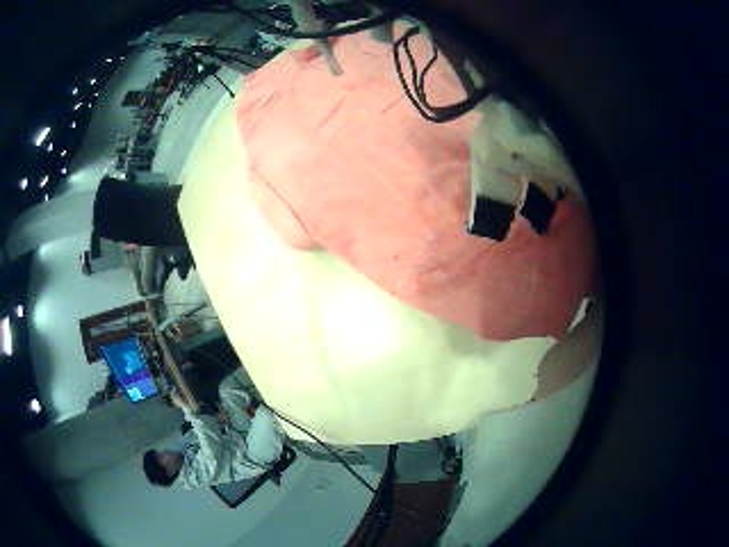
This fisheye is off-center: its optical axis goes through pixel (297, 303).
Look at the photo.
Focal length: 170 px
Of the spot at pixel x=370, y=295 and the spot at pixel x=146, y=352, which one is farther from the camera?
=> The spot at pixel x=146, y=352
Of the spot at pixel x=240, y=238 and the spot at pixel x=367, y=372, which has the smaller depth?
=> The spot at pixel x=367, y=372
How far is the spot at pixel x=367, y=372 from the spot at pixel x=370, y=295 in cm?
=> About 10.7 cm
